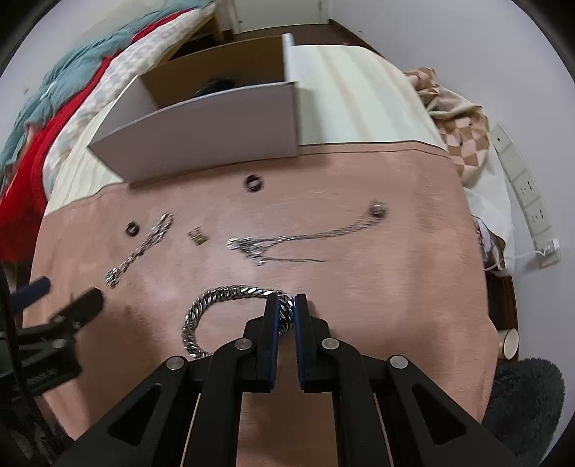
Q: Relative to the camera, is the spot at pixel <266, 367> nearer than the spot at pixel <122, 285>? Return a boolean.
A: True
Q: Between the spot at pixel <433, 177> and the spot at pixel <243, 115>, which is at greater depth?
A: Comparing the spot at pixel <243, 115> and the spot at pixel <433, 177>, the more distant object is the spot at pixel <433, 177>.
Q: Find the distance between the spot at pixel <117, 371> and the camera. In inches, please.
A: The spot at pixel <117, 371> appears at a camera distance of 5 in.
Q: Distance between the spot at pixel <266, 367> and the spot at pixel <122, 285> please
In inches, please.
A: The spot at pixel <266, 367> and the spot at pixel <122, 285> sit about 6 in from each other.
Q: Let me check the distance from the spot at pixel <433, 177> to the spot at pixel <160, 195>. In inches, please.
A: Measured in 3D, the distance from the spot at pixel <433, 177> to the spot at pixel <160, 195> is 9 in.
